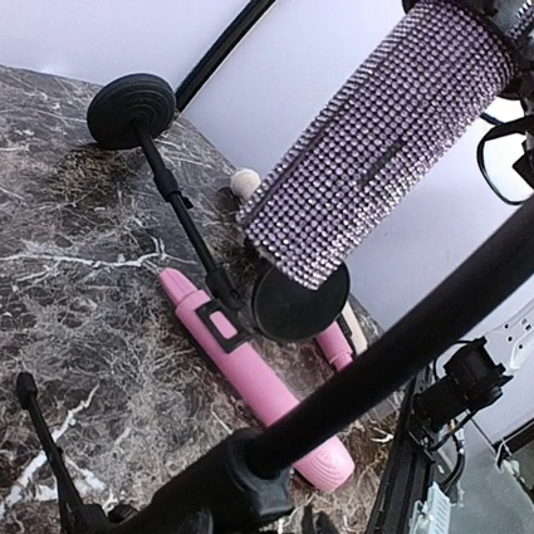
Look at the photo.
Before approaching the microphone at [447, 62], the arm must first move 5.3 centimetres to the right and 10.8 centimetres up.
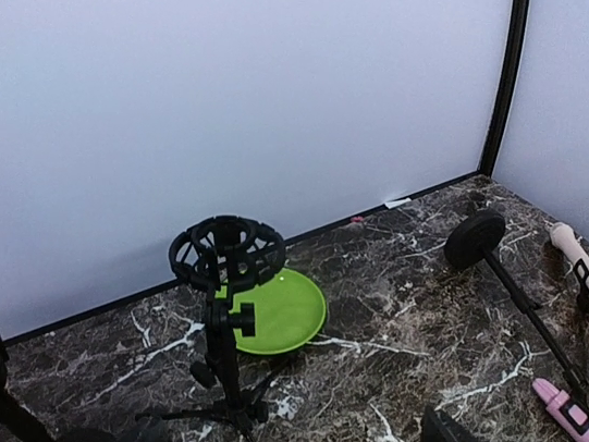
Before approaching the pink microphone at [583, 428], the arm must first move 33.4 centimetres to the right and 22.6 centimetres down.
